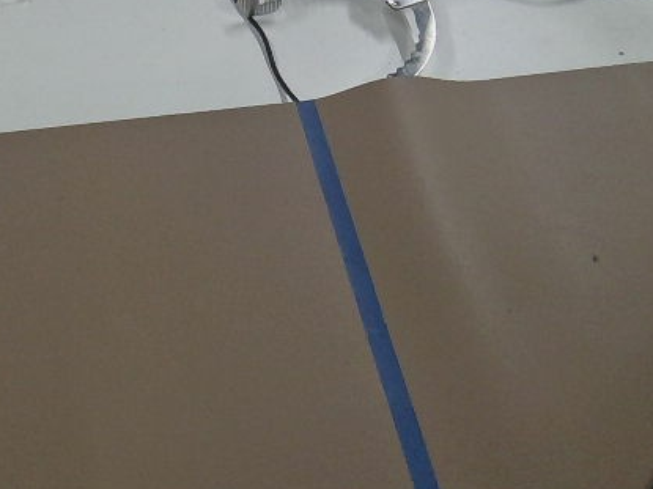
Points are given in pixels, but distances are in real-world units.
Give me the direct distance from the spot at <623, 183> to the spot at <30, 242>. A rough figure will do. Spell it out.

Thirty centimetres.

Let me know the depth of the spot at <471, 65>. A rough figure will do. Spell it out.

Fifty-seven centimetres.

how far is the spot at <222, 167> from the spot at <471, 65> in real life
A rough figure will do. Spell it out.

Twenty-eight centimetres.

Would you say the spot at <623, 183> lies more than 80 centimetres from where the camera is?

No.

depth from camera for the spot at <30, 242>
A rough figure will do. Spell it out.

Thirty-two centimetres.

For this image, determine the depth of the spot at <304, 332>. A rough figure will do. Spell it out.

Thirty-two centimetres.

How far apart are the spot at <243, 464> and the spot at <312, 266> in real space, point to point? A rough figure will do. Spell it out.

Nine centimetres.

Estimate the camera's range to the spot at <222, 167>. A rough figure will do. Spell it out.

Thirty-six centimetres.

